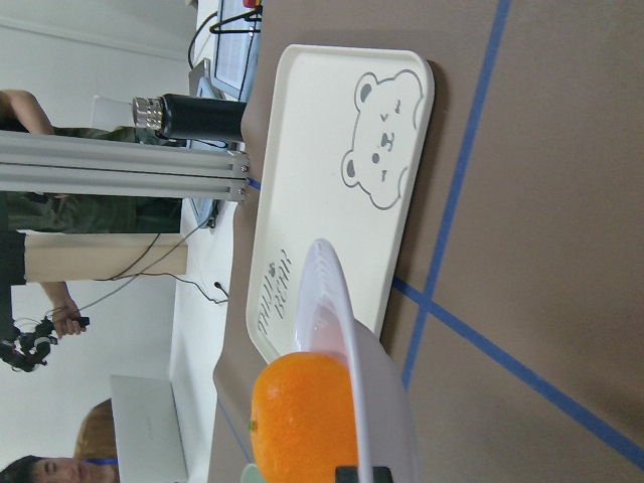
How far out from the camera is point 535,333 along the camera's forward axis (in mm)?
307

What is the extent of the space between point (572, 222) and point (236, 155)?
51.3cm

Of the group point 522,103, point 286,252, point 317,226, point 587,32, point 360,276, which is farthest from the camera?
point 286,252

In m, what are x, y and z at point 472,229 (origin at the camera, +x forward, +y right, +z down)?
(0.350, 0.113, -0.007)

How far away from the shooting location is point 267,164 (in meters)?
0.64

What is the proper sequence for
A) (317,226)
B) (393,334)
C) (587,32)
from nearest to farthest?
(587,32) < (393,334) < (317,226)

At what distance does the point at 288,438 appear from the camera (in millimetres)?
191

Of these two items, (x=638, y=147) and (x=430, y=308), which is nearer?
(x=638, y=147)

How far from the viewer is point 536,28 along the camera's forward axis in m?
0.30

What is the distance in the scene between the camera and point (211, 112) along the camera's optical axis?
2.408 feet

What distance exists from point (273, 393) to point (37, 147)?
51.4cm

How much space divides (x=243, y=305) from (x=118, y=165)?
0.950ft

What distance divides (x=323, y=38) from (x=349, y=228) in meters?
0.23

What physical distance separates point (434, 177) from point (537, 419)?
19.4cm

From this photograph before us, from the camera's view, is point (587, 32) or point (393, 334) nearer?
point (587, 32)

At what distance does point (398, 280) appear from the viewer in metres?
0.43

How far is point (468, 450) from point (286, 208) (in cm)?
37.0

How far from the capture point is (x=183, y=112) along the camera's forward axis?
0.71 meters

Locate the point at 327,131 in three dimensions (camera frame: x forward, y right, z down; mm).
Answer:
(537, 6, -126)

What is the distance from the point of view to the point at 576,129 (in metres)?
0.28

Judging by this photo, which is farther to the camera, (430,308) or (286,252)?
(286,252)

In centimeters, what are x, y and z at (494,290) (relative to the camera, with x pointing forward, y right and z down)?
(33.5, 12.4, 3.6)

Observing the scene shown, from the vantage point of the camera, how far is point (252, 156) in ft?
2.35
